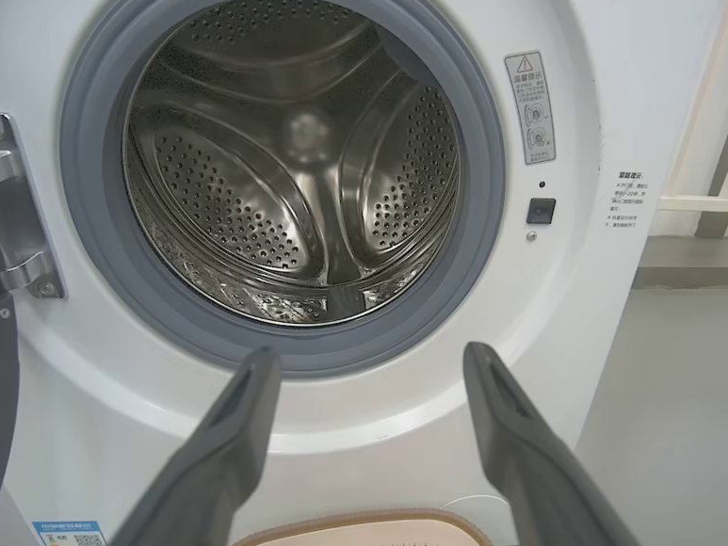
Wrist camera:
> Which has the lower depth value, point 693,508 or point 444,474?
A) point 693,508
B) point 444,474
B
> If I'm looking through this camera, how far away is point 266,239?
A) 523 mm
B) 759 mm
B
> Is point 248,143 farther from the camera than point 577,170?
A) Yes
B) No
A
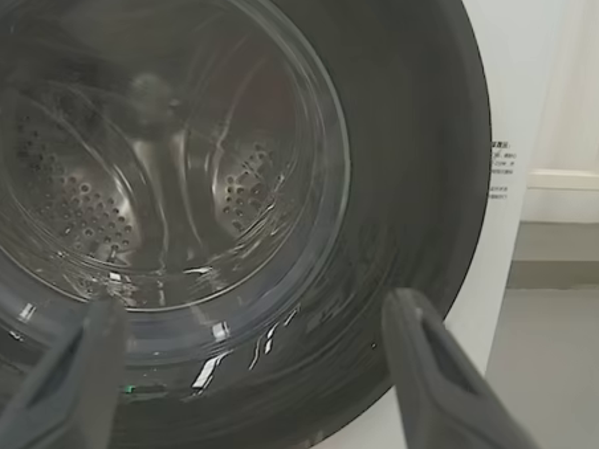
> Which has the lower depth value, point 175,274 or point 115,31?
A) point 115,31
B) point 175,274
A
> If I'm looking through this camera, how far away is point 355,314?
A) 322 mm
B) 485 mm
B
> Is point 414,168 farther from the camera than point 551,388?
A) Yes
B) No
B
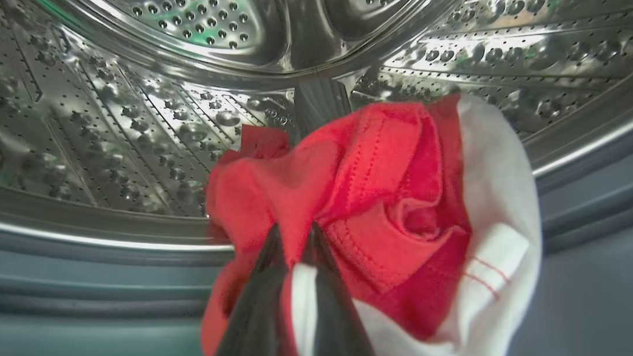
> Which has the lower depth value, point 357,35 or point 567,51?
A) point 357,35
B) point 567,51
B
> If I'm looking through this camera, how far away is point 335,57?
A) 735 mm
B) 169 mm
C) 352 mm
C
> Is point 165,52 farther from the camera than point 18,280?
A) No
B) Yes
B
